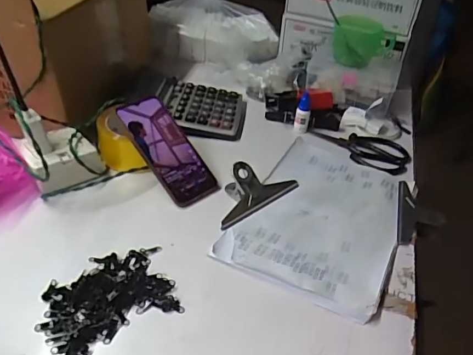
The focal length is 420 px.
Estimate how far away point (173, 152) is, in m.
0.598
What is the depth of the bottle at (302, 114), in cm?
75.1
